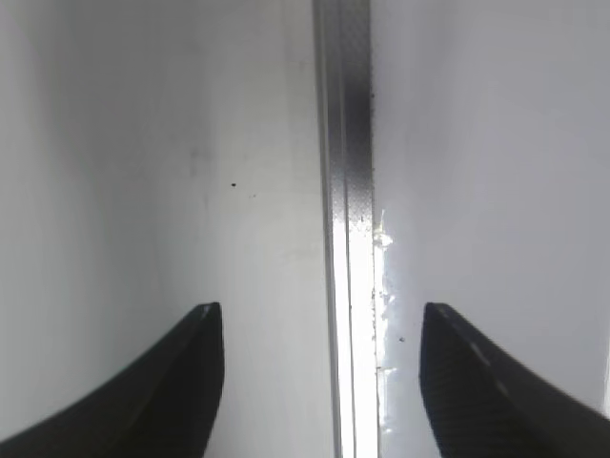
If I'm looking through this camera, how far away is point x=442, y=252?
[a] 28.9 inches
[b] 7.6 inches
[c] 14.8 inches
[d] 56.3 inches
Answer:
b
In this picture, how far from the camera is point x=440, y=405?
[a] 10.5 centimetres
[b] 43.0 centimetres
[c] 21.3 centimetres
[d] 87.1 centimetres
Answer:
a
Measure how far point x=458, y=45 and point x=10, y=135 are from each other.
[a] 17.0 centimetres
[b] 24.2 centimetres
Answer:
a
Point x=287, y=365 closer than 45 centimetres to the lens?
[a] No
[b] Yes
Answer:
b
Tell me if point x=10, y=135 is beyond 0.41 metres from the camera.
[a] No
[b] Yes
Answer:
a
